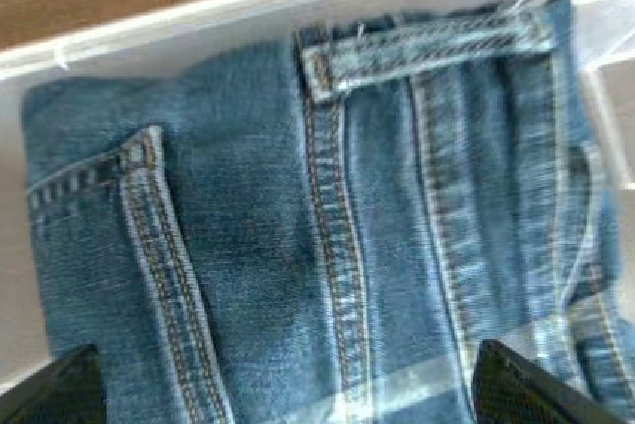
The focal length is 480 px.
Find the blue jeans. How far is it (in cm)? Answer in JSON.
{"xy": [323, 213], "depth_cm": 14.9}
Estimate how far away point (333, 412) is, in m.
0.154
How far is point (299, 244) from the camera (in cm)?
15.0
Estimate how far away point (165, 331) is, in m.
0.146
